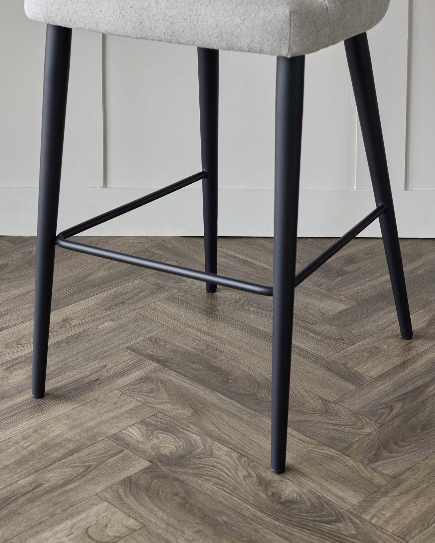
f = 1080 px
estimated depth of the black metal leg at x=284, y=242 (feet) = 4.8
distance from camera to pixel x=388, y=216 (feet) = 5.8
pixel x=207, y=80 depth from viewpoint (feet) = 6.1
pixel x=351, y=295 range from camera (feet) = 6.8
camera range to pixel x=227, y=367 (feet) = 6.0
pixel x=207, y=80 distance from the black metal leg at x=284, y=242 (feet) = 1.7
